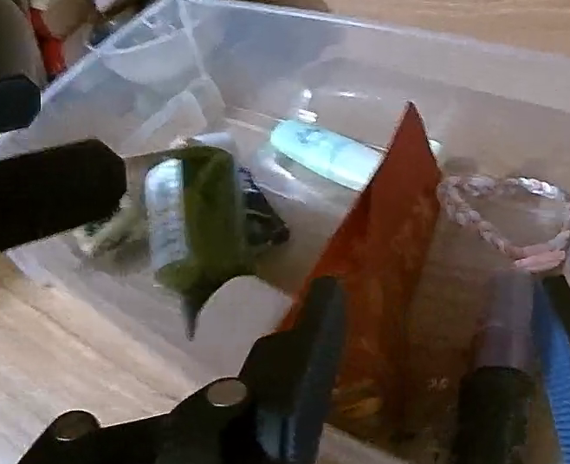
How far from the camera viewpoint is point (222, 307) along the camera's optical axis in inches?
6.82

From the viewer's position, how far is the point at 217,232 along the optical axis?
0.206m

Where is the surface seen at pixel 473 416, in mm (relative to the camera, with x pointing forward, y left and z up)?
(155, -56, -60)

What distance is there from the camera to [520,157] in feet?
0.738

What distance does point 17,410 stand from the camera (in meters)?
0.227

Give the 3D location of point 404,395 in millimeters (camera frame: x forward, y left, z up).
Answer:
(187, -41, -61)

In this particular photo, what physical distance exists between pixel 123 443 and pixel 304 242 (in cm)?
17.5

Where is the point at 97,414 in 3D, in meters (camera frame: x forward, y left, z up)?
(0.217, 0.086, -0.080)

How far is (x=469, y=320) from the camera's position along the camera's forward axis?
20.0 centimetres

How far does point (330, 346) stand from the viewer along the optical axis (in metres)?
0.100

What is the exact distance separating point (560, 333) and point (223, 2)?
237 mm

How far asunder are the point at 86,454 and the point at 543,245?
0.607 feet

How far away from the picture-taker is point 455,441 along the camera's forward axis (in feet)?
0.510

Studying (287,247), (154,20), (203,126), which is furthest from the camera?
(203,126)

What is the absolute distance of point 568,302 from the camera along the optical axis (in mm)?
97

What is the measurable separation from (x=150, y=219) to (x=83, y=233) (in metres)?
0.065

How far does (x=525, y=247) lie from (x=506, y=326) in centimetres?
4.3

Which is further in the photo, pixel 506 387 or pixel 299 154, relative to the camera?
pixel 299 154

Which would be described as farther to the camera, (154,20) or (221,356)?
(154,20)

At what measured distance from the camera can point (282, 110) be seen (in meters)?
0.301

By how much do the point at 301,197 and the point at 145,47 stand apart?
0.120 meters

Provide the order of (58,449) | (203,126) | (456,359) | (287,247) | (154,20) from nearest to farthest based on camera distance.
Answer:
(58,449) < (456,359) < (287,247) < (154,20) < (203,126)

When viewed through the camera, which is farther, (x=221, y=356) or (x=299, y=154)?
(x=299, y=154)
